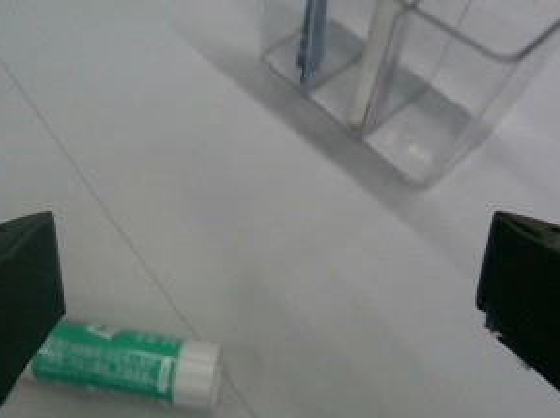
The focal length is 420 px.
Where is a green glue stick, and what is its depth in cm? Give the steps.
Position in the image: (154, 366)
Edges: (118, 390), (129, 329)
Apparent size = √((129 − 118)² + (390 − 329)²) = 62 px
True size ≈ 2.2 cm
Depth = focal length × true size ÷ apparent size = 420 × 2.2 ÷ 62 = 14.9 cm
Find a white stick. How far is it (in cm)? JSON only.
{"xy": [386, 6], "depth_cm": 15.2}
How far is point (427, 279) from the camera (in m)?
0.187
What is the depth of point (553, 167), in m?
0.208
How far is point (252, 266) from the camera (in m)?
0.196
